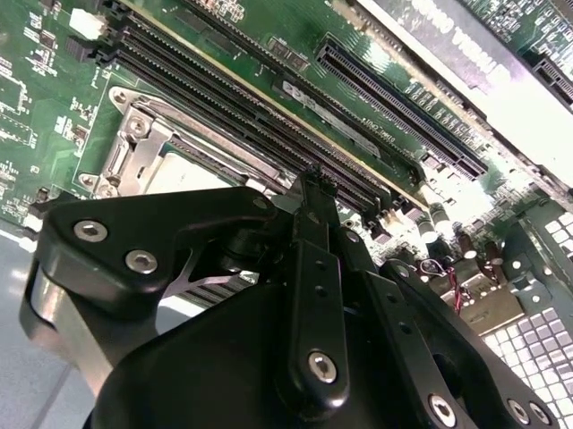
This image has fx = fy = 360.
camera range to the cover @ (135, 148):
166 mm
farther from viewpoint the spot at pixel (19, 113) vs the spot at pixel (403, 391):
The spot at pixel (19, 113)
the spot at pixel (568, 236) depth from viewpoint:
154 mm
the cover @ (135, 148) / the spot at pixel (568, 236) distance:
199 mm
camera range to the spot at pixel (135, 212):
83 mm
